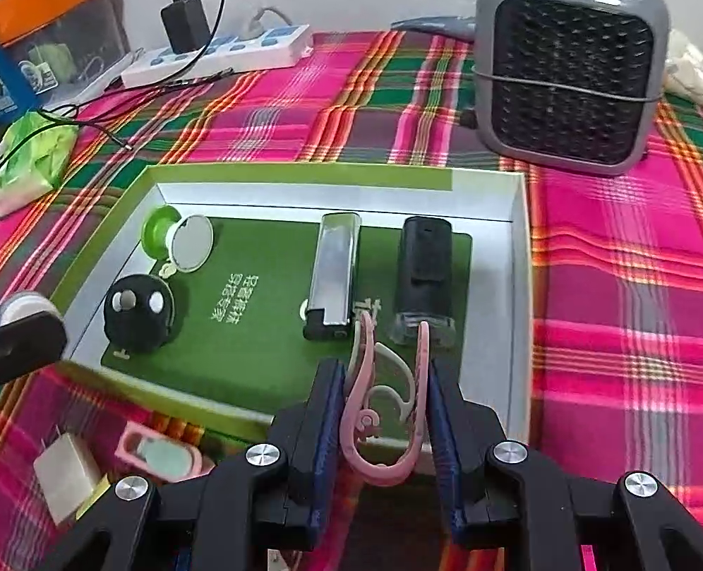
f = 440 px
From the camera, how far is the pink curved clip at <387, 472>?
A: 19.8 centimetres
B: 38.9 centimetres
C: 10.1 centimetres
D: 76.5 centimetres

C

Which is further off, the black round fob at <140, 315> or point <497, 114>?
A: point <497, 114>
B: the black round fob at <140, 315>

A

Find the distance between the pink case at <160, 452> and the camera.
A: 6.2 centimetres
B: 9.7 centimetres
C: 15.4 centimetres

C

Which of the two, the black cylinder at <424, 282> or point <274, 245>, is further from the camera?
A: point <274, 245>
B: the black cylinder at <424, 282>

A

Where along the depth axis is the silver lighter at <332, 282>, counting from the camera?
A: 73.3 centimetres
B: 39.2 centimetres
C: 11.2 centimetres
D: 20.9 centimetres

D

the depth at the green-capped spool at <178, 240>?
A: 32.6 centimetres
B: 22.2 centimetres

B

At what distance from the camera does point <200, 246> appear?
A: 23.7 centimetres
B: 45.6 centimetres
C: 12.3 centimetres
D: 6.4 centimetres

A

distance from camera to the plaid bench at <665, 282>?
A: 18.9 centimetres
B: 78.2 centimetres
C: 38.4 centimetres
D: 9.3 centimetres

A

